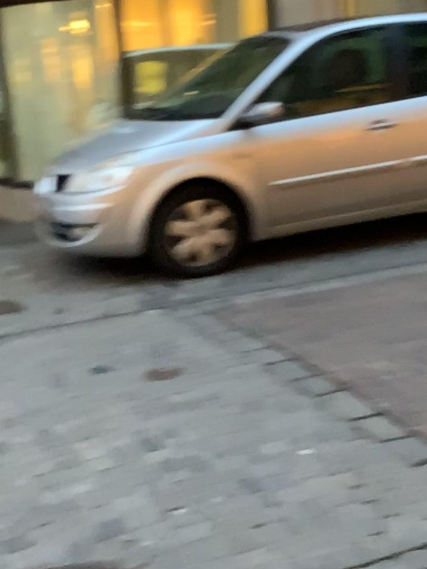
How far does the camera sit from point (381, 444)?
3397mm

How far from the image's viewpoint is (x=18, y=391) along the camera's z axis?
4.13 m

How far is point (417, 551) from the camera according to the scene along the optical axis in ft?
8.87

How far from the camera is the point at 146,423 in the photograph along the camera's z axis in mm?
3684

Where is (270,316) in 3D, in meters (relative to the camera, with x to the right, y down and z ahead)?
(0.30, 0.16, 4.94)

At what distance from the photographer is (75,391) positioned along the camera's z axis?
407cm

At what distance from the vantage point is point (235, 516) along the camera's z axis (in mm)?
2952

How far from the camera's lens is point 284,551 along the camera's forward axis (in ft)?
9.00

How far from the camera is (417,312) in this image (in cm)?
479

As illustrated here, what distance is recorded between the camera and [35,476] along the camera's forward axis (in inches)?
130
